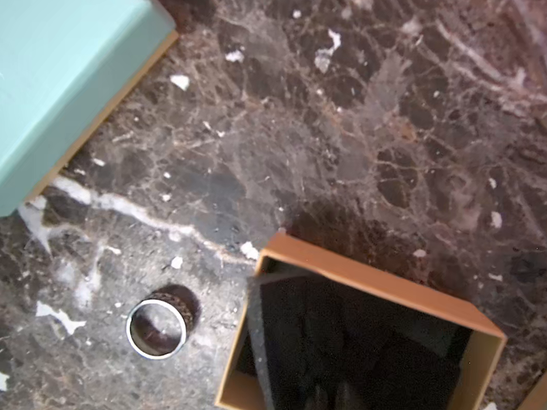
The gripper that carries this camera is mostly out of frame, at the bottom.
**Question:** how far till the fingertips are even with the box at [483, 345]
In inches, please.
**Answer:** 0.8 inches

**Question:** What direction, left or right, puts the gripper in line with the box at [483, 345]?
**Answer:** Right

